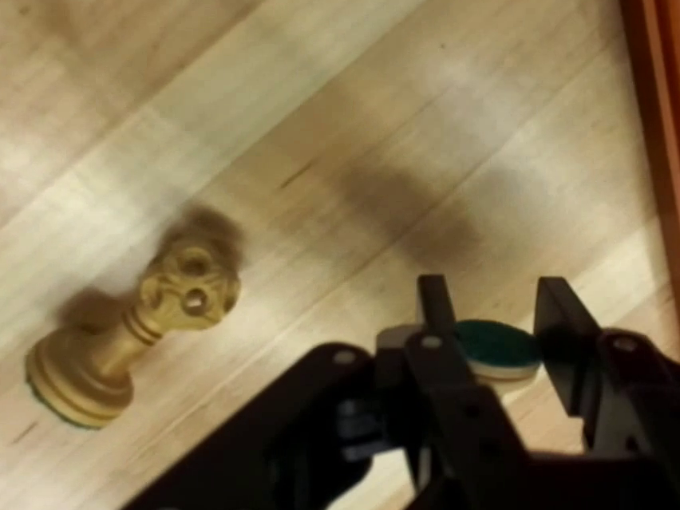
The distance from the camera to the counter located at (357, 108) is 17.0 cm.
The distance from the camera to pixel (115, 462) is 19.9 cm.
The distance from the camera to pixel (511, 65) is 17.0 cm.
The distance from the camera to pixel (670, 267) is 19.6 cm.
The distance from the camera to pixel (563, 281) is 15.8 cm.
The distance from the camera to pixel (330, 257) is 18.3 cm.
